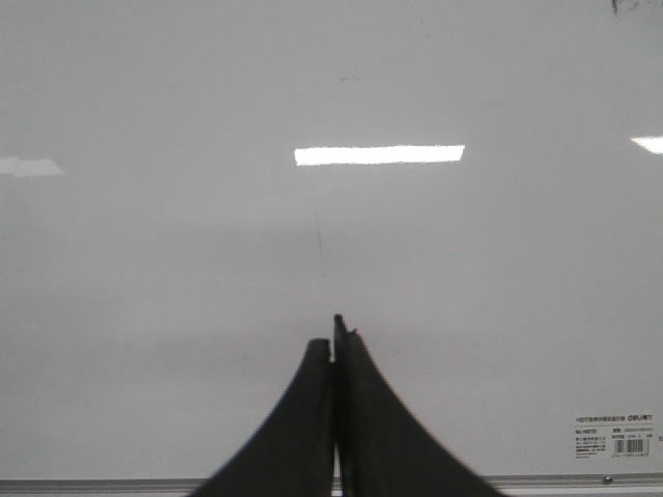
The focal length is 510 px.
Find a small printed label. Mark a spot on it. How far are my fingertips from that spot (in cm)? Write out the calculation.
Where the fingertips would meet: pixel (341, 376), depth ~ 11.7 cm
Small printed label: pixel (612, 434), depth ~ 32.4 cm
Ahead = object depth - fingertip depth = 32.4 - 11.7 = 20.7 cm
Right of the fingertips ~ 17.6 cm
Down from the fingertips ~ 9.3 cm
Total distance = sqrt(ahead**2 + right**2 + down**2) = sqrt(20.7**2 + 17.6**2 + 9.3**2) = 28.7 cm
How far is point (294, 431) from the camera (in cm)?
7.7
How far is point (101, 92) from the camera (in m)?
0.312
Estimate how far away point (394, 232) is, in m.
0.313
